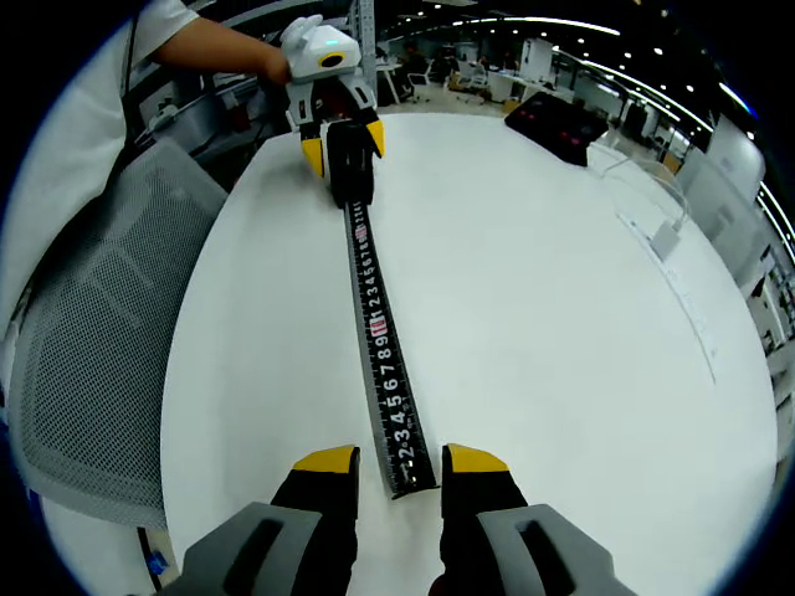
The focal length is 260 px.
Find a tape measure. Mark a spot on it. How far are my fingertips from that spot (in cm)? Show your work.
Where the fingertips would meet: at (408, 434), depth ≈ 12.5 cm
Tape measure: at (401, 447), depth ≈ 12.7 cm
Forward = object depth - fingertip depth = 12.7 - 12.5 = 0.2 cm
Right of the fingertips ≈ -0.3 cm
Down from the fingertips ≈ 0.9 cm
Straight-line distance = sqrt(forward^2 + right^2 + down^2) = sqrt(0.2^2 + (-0.3)^2 + 0.9^2) = 1.0 cm
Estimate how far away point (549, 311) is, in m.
0.178
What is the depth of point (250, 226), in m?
0.259
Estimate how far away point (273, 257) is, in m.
0.223
